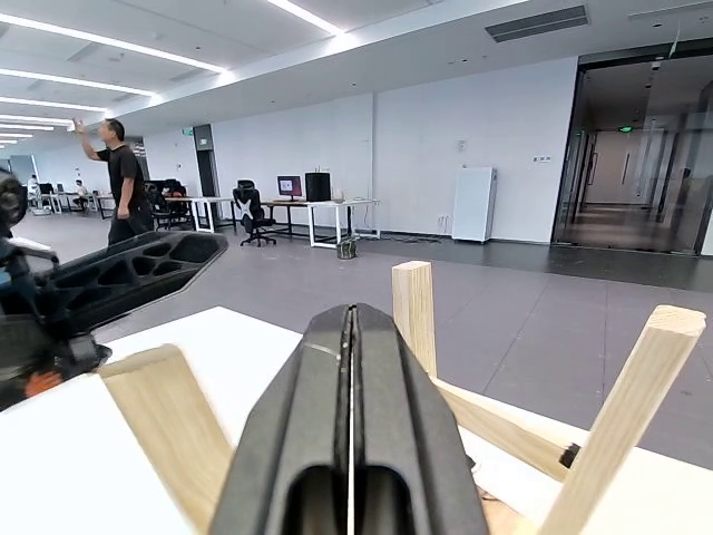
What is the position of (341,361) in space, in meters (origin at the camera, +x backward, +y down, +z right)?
(-0.072, 0.016, -0.003)

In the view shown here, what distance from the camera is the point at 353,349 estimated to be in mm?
75

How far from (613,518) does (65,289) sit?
42.3 cm

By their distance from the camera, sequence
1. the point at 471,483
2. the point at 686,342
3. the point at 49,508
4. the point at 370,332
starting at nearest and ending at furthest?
the point at 471,483, the point at 370,332, the point at 686,342, the point at 49,508

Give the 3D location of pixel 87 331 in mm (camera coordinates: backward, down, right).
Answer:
(-155, 20, -123)

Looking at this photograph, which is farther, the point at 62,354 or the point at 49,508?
the point at 49,508

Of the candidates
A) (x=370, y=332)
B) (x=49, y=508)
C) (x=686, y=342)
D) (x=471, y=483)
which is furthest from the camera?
(x=49, y=508)

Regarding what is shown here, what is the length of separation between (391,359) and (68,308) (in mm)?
154

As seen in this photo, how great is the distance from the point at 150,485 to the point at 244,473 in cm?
39.1

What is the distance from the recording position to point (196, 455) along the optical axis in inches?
6.63

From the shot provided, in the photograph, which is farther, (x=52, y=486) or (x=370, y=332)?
(x=52, y=486)

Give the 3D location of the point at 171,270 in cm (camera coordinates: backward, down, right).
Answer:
(-15.5, -0.8, -8.4)

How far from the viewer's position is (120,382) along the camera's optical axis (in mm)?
159

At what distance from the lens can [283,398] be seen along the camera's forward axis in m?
0.065

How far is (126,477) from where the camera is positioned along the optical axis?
36.2 centimetres

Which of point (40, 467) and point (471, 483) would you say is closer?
point (471, 483)

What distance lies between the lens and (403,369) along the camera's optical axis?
0.231ft

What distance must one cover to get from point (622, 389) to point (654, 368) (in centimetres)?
1.8

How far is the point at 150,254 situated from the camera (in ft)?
0.496

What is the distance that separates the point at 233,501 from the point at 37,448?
0.531m

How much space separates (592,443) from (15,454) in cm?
58.8

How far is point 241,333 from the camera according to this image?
0.688 meters

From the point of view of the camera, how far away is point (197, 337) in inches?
26.77
